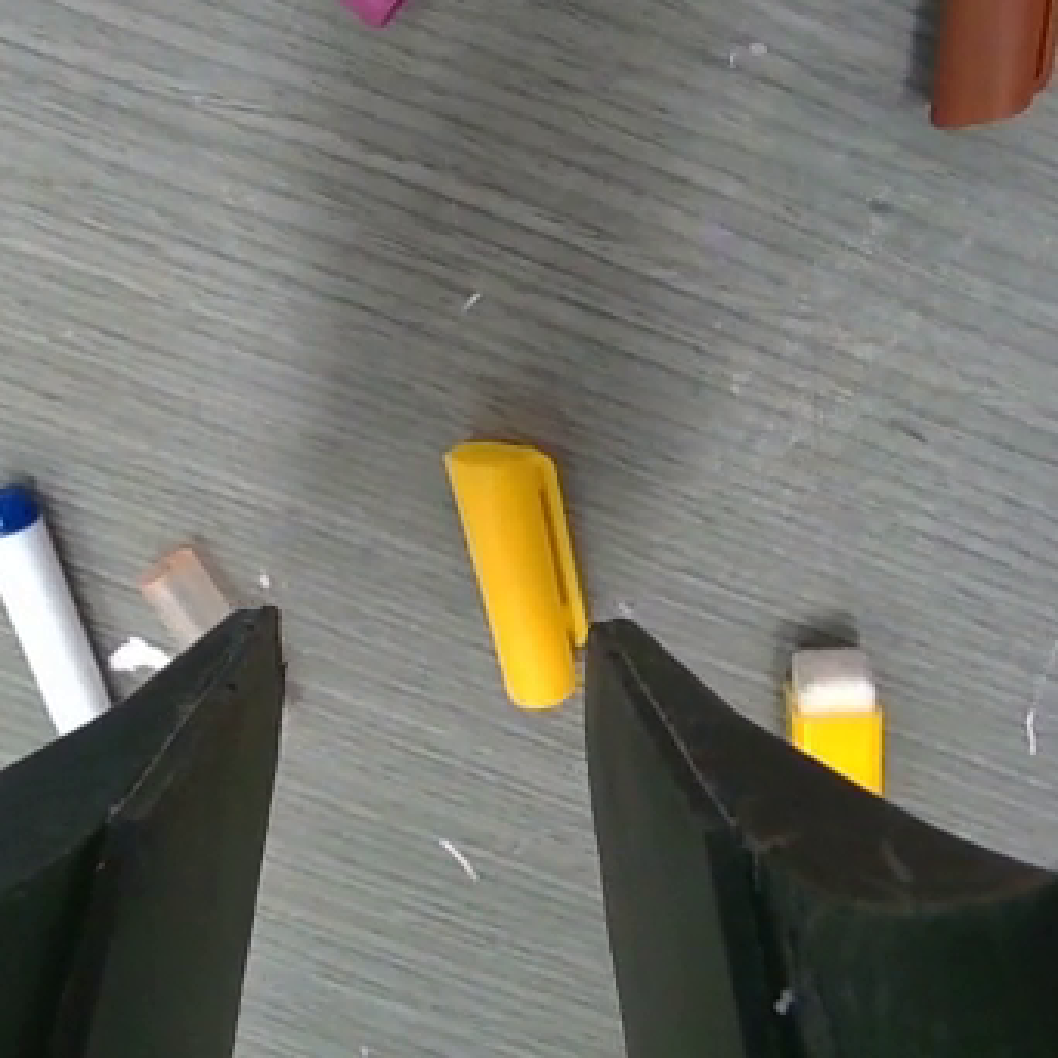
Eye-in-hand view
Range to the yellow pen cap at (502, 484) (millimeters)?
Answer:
171 mm.
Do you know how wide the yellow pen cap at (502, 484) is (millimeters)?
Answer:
14 mm.
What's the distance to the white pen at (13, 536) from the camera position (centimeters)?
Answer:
18 cm.
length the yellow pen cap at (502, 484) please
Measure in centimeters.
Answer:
4 cm.
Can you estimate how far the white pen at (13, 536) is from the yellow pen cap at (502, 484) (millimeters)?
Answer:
75 mm.
